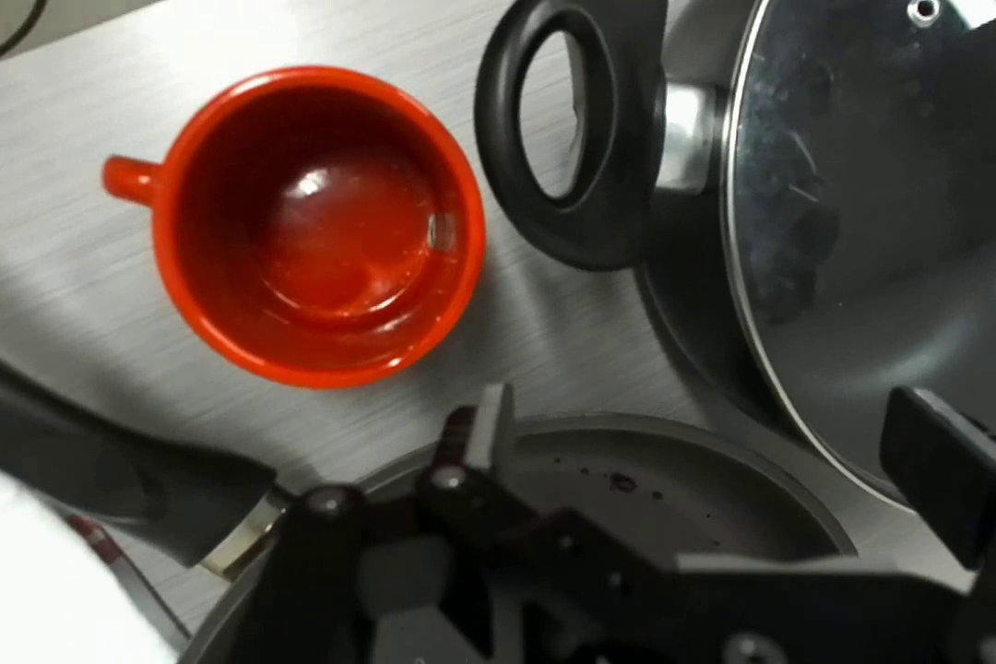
Do you know how wide the small red mug is? In m, please. A gripper closing on the small red mug needs an opening of about 0.091 m.
